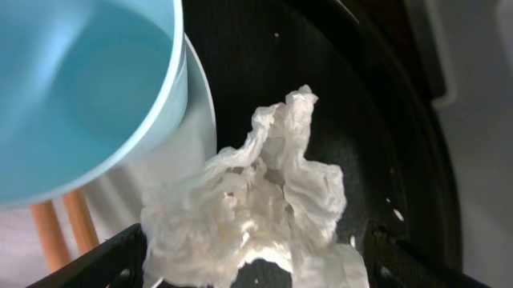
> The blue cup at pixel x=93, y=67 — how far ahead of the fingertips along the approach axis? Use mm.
Still 69 millimeters.
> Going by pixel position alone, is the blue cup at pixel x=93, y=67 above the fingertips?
Yes.
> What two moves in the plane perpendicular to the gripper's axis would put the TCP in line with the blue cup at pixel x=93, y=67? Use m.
Move 0.086 meters to the left and 0.049 meters up.
